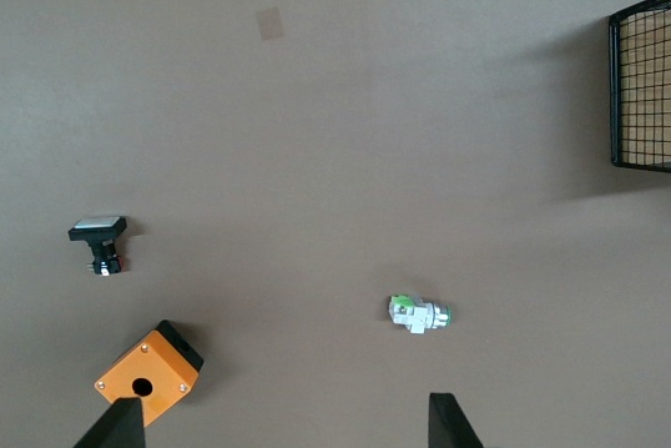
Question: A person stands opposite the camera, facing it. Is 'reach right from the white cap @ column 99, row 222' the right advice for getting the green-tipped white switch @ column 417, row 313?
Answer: no

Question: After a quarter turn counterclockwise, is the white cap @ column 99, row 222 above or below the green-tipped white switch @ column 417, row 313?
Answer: below

